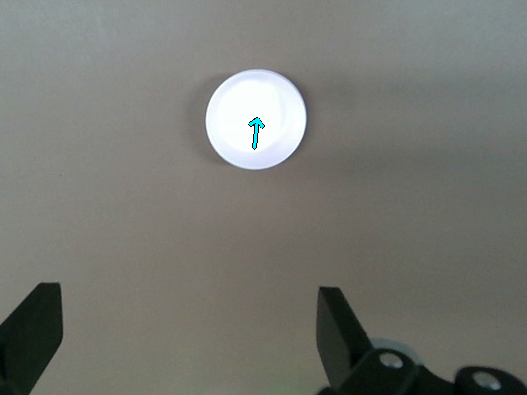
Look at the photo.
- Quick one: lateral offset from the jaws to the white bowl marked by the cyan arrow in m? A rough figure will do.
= right by 0.06
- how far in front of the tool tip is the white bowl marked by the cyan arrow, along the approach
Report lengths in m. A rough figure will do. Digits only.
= 0.40
